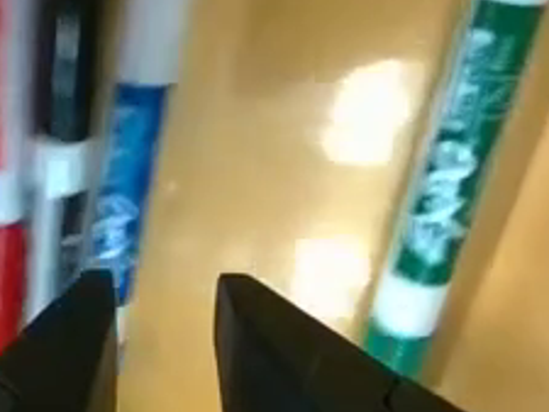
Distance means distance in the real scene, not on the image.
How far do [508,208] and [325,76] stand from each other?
0.039m

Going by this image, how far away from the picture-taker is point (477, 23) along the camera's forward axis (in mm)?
119

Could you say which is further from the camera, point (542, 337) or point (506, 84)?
point (542, 337)

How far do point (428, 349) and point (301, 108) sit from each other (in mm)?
56

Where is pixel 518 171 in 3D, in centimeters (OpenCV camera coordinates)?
(3.8, -0.6, 13.9)

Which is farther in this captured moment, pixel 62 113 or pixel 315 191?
pixel 315 191

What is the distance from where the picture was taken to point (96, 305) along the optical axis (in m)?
0.090

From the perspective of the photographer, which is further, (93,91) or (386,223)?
(386,223)

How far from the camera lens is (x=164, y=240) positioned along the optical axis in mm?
153

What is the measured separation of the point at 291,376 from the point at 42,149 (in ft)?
0.223

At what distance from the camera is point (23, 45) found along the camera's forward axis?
0.390 feet

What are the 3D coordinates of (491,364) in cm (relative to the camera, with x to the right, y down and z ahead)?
(4.0, 3.0, 16.3)

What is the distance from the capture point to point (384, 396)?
0.246 feet

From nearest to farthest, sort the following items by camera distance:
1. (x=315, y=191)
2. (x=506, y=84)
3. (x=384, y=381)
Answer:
1. (x=384, y=381)
2. (x=506, y=84)
3. (x=315, y=191)

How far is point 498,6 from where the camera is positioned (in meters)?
0.117

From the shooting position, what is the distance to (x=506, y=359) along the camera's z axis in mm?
161

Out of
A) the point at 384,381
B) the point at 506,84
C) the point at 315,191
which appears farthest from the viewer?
the point at 315,191

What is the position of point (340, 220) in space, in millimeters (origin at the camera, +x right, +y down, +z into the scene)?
(11, 2, 147)

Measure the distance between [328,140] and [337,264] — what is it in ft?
0.085

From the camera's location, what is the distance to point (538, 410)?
6.62 inches

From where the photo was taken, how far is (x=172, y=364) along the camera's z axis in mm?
170

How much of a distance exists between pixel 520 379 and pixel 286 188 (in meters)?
0.060

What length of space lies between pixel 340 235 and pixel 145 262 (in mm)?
38
